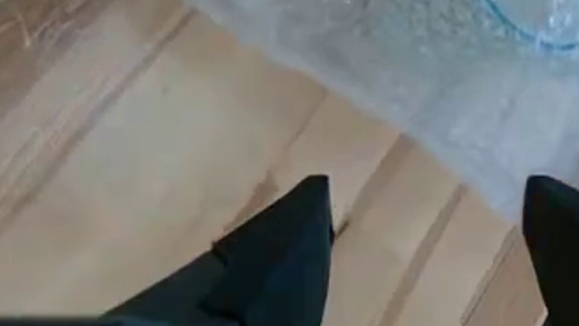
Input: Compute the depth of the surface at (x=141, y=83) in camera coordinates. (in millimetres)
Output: 266
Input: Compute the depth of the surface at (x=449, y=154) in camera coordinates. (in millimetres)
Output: 307
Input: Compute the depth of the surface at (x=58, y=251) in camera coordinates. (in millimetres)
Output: 256
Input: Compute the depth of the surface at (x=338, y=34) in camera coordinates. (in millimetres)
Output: 292
